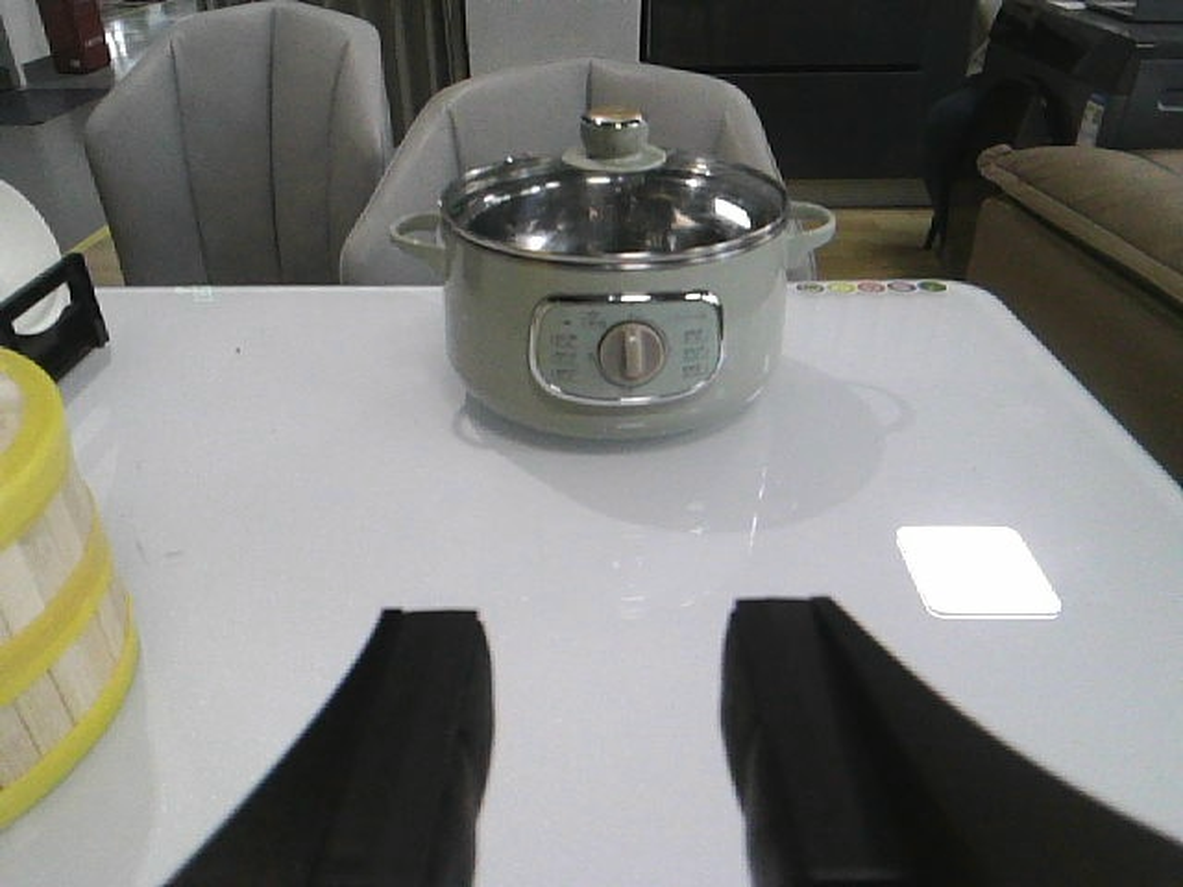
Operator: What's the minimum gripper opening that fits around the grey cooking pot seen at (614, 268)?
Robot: 9.9 inches.
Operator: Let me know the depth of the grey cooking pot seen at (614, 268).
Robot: 21.0 inches.
